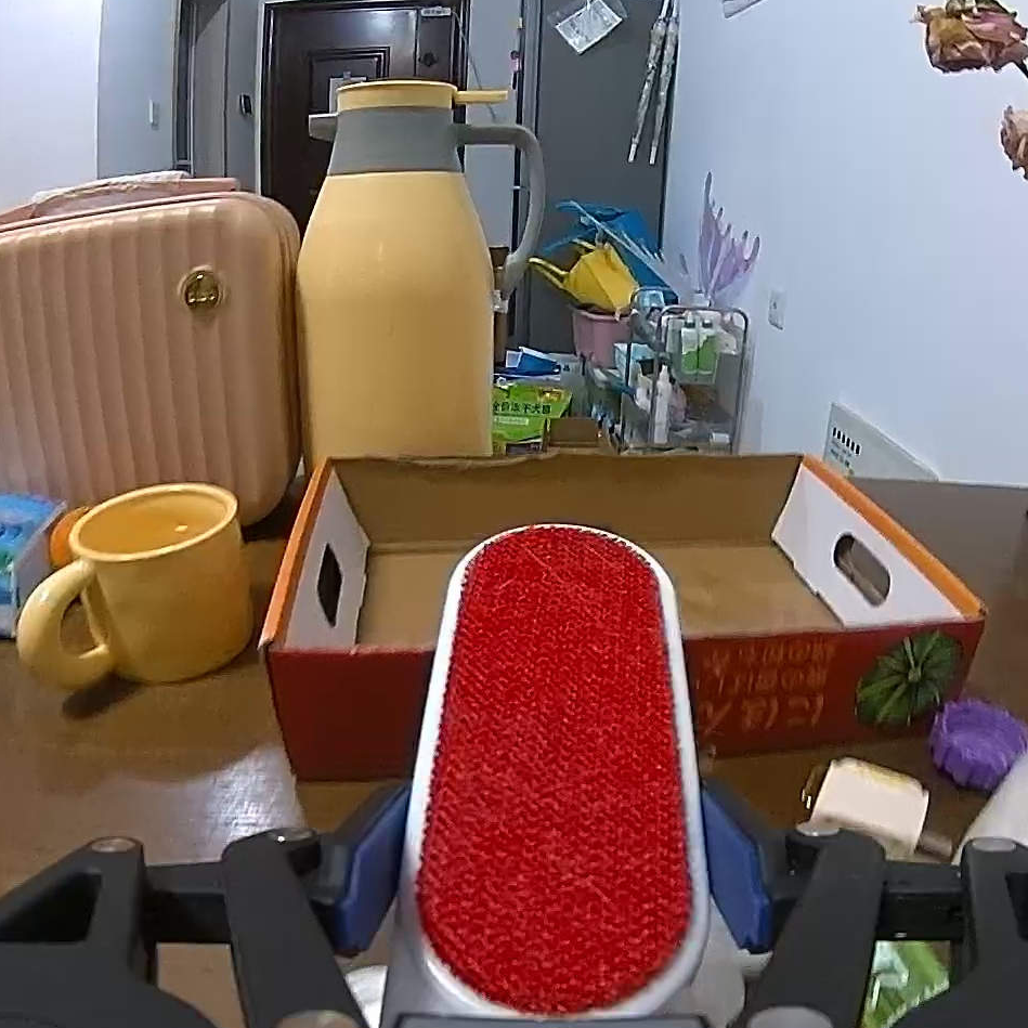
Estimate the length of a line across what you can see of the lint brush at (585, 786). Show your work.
Real size ≈ 5.1 cm
Opposite edges: (414, 769), (700, 798)
Size in the image = √((700 - 414)² + (798 - 769)²) = 287 px
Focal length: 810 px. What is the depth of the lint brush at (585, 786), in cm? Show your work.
Distance = focal length · real size / size in the image = 810 · 5.1 / 287 = 14.4 cm
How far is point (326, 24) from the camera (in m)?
3.603
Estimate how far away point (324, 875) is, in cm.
9.9
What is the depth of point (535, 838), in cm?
12.9
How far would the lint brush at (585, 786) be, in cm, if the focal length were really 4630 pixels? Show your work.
Distance = focal length · real size / size in the image = 4630 · 5.1 / 287 = 82.3 cm
